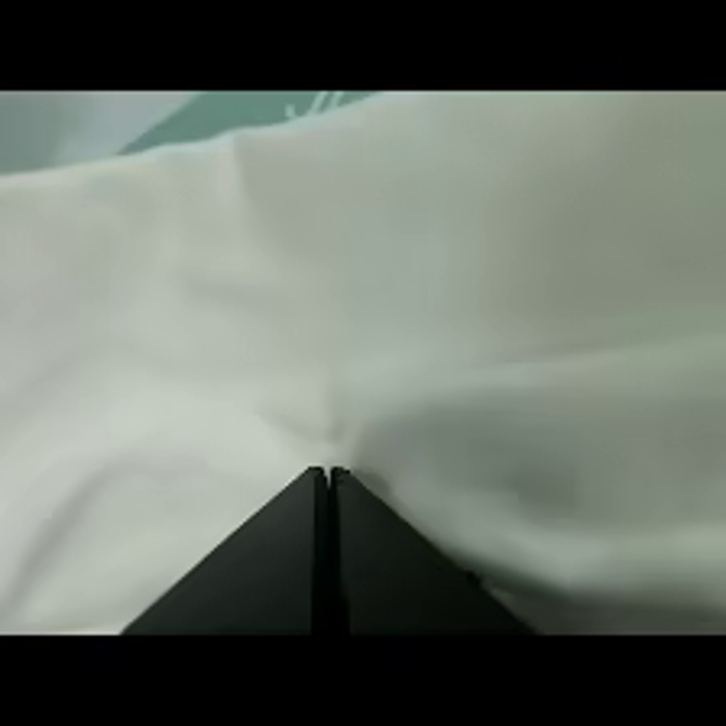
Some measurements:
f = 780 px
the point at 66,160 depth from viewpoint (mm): 177
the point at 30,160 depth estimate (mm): 173
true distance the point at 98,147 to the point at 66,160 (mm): 8
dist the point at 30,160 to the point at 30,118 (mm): 9
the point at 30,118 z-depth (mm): 172
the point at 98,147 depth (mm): 181
